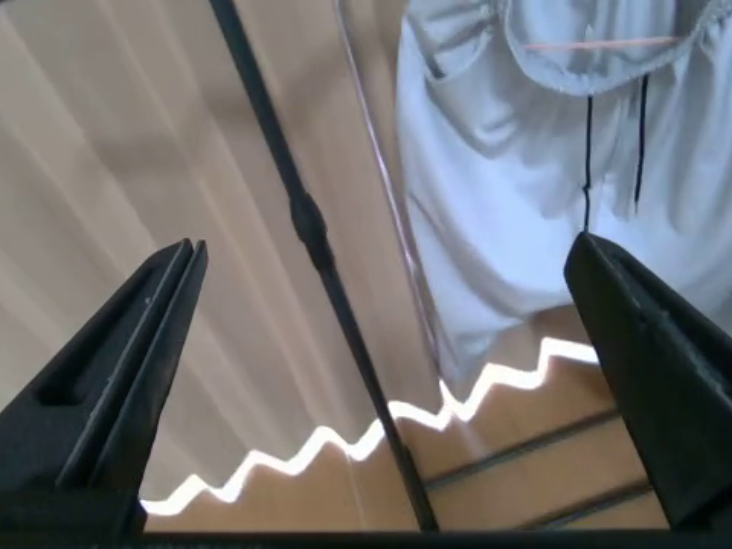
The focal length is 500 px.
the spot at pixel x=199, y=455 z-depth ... 109 centimetres
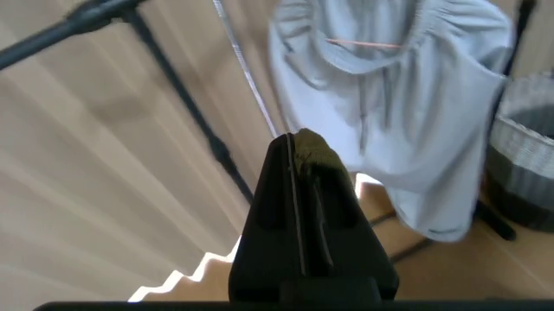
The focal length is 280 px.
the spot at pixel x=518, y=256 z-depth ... 93 centimetres
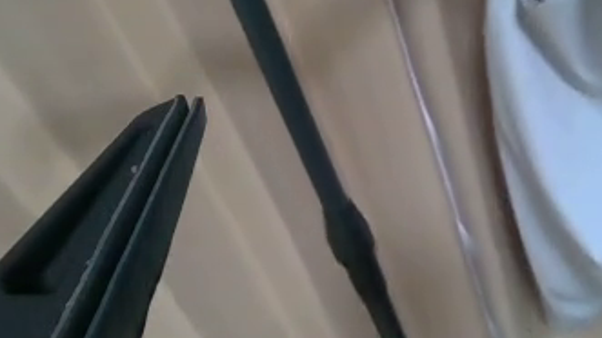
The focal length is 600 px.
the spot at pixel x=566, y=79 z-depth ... 44 centimetres
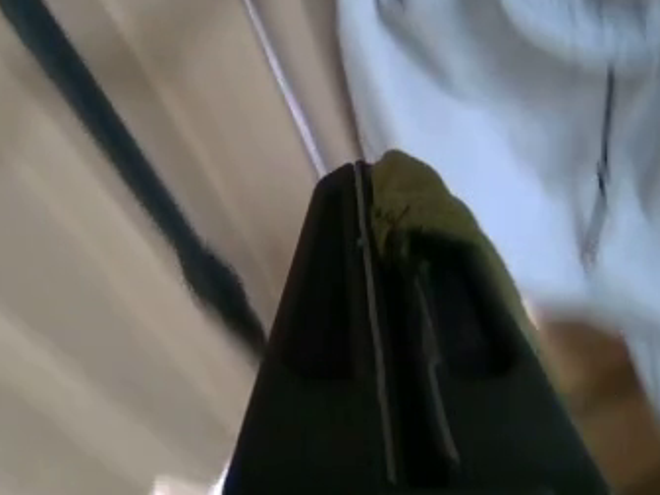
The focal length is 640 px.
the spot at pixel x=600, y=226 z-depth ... 54 centimetres
